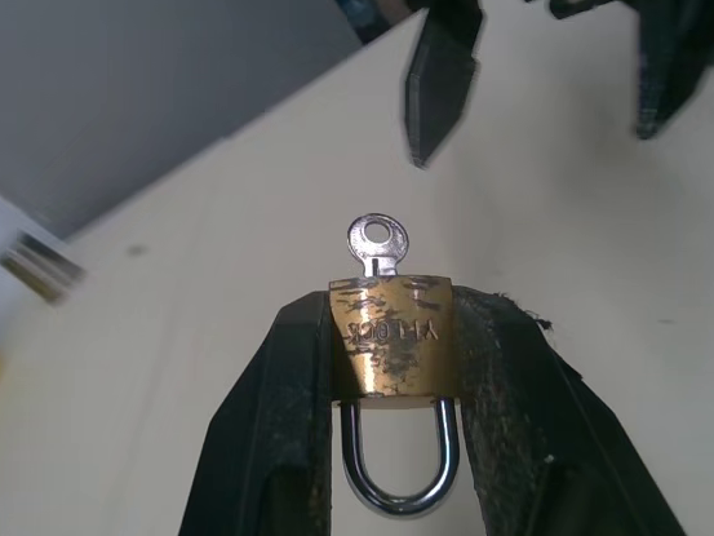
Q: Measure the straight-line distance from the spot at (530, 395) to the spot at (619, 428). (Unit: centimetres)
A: 1.1 centimetres
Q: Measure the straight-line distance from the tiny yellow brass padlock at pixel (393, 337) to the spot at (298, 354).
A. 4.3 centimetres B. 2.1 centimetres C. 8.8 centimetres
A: B. 2.1 centimetres
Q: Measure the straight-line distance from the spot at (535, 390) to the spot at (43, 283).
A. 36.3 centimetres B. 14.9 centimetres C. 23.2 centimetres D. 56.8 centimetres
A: D. 56.8 centimetres
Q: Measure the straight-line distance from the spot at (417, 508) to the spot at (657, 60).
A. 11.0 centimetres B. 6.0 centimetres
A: A. 11.0 centimetres
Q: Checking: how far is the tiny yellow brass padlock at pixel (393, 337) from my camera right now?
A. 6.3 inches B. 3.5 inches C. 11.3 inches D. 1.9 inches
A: B. 3.5 inches
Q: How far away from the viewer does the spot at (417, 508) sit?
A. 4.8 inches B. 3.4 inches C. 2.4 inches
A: B. 3.4 inches
